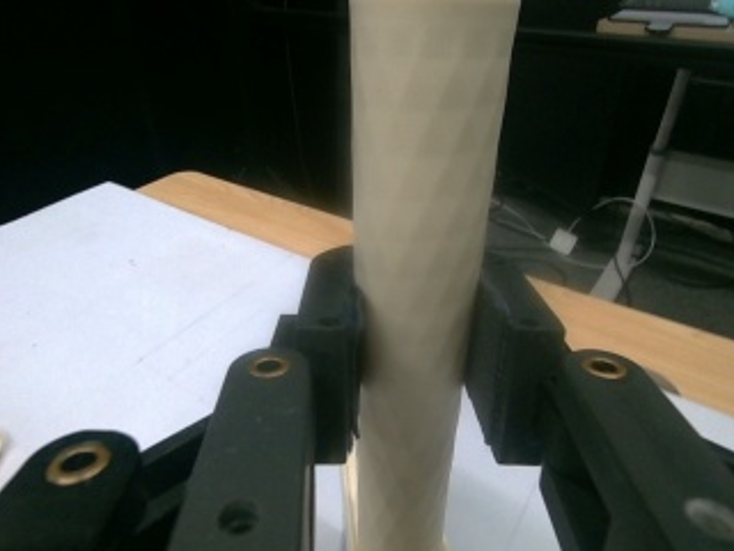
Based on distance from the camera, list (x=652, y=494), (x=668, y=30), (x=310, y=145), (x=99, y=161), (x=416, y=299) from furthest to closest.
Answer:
1. (x=310, y=145)
2. (x=99, y=161)
3. (x=668, y=30)
4. (x=416, y=299)
5. (x=652, y=494)

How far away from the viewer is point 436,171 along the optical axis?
0.073 m

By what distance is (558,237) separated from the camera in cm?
163.4

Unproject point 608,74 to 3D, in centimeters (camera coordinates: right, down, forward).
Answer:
(68.5, -56.8, 139.9)

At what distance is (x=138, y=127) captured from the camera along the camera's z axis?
1.287 m

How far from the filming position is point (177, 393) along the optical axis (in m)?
0.297

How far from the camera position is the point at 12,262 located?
1.369 feet

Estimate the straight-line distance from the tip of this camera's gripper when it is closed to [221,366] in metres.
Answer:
0.232

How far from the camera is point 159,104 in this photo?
1.316 meters

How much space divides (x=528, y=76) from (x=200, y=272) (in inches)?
60.29

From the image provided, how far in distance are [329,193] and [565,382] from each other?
145.7 centimetres

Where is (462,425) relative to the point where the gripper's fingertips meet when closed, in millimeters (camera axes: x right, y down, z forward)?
(43, 76, 161)

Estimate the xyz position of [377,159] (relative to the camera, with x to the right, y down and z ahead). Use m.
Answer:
(0.002, -0.017, 0.075)

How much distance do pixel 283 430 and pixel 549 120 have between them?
5.764 feet

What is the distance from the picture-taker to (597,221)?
1.617 meters

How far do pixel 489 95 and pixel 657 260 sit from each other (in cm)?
173.9

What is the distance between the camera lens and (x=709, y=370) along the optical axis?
1.060ft

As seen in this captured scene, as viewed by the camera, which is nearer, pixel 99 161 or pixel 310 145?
pixel 99 161

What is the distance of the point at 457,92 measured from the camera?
0.068 metres

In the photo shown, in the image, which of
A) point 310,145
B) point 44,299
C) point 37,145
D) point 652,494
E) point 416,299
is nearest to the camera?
point 652,494

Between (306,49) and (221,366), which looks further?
(306,49)

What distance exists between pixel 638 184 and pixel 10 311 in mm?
1539

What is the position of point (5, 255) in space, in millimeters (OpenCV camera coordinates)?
(-311, -17, 426)

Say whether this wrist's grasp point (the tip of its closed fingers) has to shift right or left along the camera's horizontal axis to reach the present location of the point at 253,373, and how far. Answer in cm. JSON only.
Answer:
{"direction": "left", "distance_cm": 2.5}

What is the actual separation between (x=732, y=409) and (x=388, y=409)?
0.986 feet

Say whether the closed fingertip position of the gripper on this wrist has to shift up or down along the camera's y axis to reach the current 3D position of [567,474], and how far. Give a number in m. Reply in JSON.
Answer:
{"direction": "down", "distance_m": 0.023}

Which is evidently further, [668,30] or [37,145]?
[37,145]
